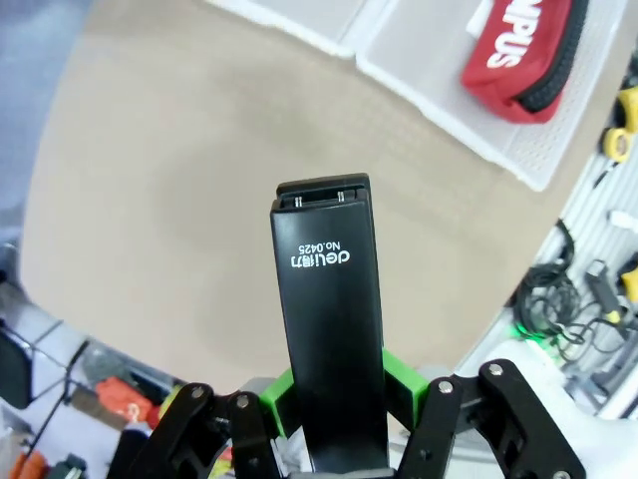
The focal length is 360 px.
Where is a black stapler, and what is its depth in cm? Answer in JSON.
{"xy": [327, 319], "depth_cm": 10.4}
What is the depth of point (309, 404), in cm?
11.1
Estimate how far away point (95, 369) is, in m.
1.320
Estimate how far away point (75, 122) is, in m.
0.309
